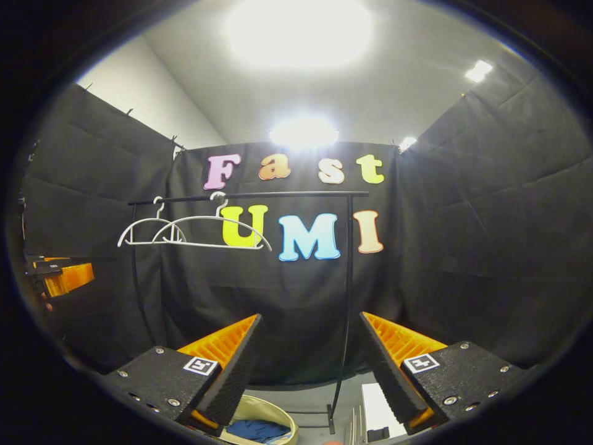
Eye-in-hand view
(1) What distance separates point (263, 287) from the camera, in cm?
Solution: About 109.2 cm.
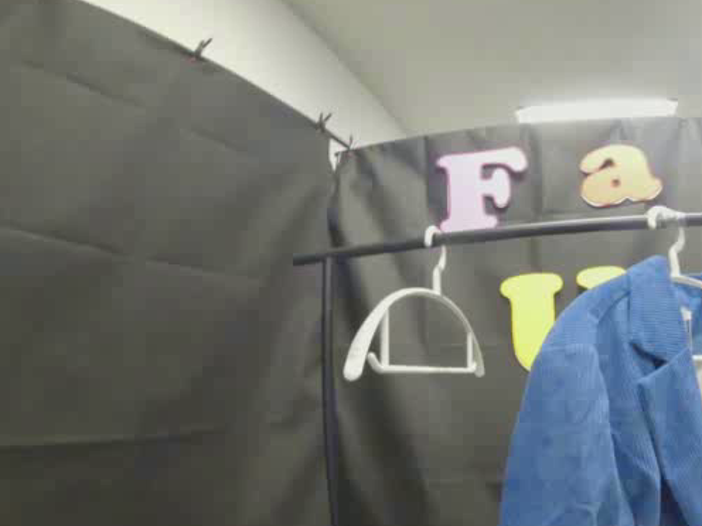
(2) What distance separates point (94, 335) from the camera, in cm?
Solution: About 72.9 cm.
